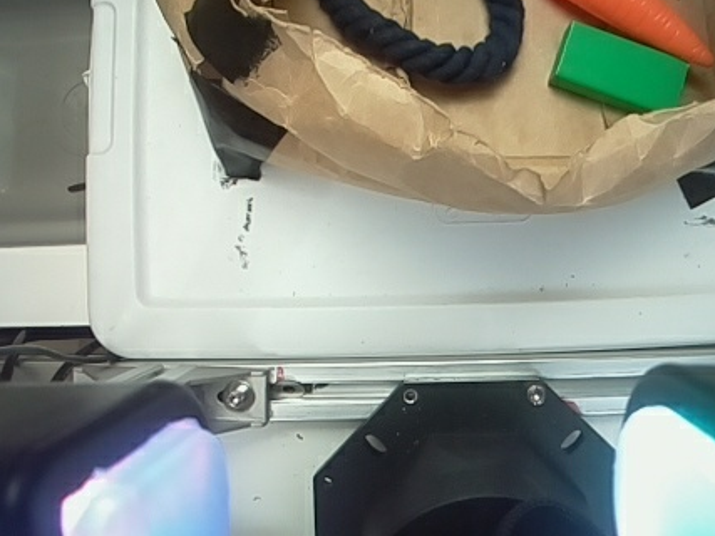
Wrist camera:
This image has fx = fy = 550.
Which object lies further away from the lens, the spot at (253,253) or the spot at (335,81)?
Answer:
the spot at (253,253)
Length of the straight line joining the spot at (335,81) and the spot at (253,253)?
Answer:
5.7 inches
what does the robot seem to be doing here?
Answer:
It looks like it's picking items from or placing them into the brown paper container, though a single frame doesn't show which.
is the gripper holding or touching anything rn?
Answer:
No, nothing is visible between the fingers and they don't appear to be touching any object.
Tell me the distance from the camera to the paper bag at (441,156).
Answer:
6.1 inches
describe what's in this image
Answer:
A wrist camera view looks down on a white plastic surface with a crumpled brown paper bag or container, patched with black tape, holding a dark rope, a green block and an orange carrot-like object, with gripper parts along the bottom.
